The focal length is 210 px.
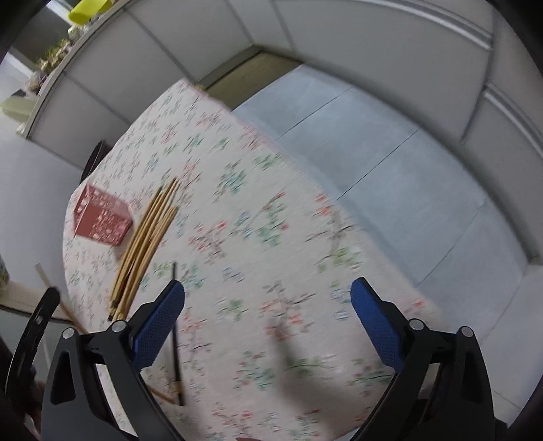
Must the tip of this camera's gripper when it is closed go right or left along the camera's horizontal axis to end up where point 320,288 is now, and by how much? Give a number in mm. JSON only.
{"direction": "right", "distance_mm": 43}

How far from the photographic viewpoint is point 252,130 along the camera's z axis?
268 mm

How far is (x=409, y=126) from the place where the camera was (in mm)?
486

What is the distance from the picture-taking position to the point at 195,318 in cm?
21.1

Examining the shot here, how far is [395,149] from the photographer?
0.49 metres

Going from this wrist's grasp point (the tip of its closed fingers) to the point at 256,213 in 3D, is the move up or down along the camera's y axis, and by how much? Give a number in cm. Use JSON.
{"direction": "up", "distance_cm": 4.8}

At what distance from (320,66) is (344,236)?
32.58 inches

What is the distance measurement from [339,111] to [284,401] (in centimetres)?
74.7

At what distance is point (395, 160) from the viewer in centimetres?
48.3

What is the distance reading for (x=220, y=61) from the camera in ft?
2.85

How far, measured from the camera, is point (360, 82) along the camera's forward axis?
21.36 inches

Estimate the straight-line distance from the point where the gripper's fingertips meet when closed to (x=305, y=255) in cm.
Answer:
6.4

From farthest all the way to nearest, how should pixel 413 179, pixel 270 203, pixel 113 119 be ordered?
pixel 113 119, pixel 413 179, pixel 270 203

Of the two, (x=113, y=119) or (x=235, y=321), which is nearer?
(x=235, y=321)

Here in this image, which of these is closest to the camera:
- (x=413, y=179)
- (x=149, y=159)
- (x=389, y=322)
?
(x=389, y=322)

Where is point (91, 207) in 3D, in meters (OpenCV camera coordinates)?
(-0.278, -0.027, 0.242)

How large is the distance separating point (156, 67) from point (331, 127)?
0.89 meters

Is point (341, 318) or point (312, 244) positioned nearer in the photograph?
point (341, 318)

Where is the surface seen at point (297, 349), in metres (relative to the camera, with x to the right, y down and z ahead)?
(0.026, 0.110, 0.160)

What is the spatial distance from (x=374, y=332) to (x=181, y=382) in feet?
0.80

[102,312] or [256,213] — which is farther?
[102,312]

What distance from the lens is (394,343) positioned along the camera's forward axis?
62 millimetres

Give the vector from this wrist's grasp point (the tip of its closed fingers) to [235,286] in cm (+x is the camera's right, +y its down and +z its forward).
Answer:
(-3.4, 2.6, 7.4)

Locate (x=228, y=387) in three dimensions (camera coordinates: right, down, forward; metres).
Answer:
(-0.042, 0.173, 0.170)

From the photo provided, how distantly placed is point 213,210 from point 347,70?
68.5 cm

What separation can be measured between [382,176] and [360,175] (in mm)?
63

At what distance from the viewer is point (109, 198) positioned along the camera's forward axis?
11.99 inches
